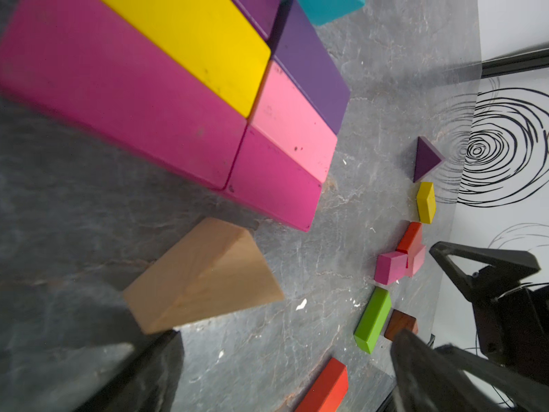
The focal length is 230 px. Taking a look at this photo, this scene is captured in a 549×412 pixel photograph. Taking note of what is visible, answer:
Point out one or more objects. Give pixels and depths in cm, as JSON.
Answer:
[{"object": "tan triangle", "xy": [205, 274], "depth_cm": 7.3}]

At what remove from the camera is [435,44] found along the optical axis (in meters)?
0.294

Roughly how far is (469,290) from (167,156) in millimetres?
283

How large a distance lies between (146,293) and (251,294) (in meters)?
0.035

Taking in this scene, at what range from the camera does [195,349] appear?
0.108 metres

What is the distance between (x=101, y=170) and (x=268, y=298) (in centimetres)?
7.2

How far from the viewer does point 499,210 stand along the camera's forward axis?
0.582 metres

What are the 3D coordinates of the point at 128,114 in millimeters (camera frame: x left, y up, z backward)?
(40, 24, -66)

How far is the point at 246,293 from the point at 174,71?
0.073 metres

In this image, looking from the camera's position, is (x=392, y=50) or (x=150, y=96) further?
(x=392, y=50)

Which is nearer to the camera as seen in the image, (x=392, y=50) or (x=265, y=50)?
(x=265, y=50)

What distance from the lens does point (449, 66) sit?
35.9cm

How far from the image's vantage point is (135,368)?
0.073m

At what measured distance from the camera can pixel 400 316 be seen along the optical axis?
1.029ft

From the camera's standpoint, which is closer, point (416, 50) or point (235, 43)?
point (235, 43)

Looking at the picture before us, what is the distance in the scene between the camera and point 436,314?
63.5cm

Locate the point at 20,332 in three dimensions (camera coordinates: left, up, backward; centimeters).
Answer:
(7.1, -3.4, -6.8)

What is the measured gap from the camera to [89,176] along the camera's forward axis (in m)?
0.074
